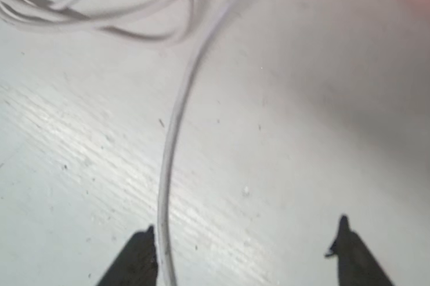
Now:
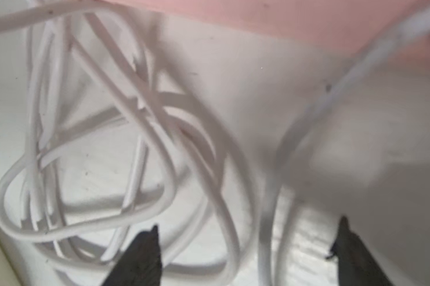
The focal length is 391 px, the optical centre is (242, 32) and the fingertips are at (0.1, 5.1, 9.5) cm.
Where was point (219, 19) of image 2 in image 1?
out of view
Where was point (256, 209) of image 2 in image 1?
[205, 11]
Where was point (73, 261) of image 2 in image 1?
out of view
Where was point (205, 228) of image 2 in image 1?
[162, 11]
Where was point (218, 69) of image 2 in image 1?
out of view
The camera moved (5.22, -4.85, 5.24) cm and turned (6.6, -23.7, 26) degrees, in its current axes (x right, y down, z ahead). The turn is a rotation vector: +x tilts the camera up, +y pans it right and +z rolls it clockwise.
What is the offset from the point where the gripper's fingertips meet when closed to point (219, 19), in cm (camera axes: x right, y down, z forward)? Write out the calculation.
In image 1: out of view, so can't triangulate
Depth ~ 9.3 cm
Right of the camera = (x - centre x) * depth / focal length = (219 - 242) * 9.3 / 391 = -0.5 cm
Down from the camera = (y - centre y) * depth / focal length = (19 - 32) * 9.3 / 391 = -0.3 cm
From the fingertips = (right, down, depth) - fingertips = (-0.5, -0.3, 9.3) - (0.1, 5.1, 9.5) = (-0.6, -5.4, -0.2) cm
Is that point where the fingertips would close? no
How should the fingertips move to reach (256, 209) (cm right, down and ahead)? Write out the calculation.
In image 1: (205, 11)
Lens distortion: small
Corrected for the turn = (205, 11) rotated by (-6.6, 23.7, -26) degrees = (370, 37)
Parallax in y = 37 - 209 = -172 px
Pixels from centre = 37 - 32 = 5 px
Depth = (focal length * move down - pixels from centre * move ahead) / parallax = (391 * (-4.85) - 5 * 5.24) / (-172) = (-1896.35 - 26.2) / (-172) = -1922.55 / (-172) = 11.2 cm
Right of the camera ~ 0.4 cm
Down from the camera ~ 4.8 cm
From the fingertips = (right, down, depth) - fingertips = (0.4, 4.8, 11.2) - (0.1, 5.1, 9.5) = (0.3, -0.3, 1.7) cm
Is that point where the fingertips would close? no
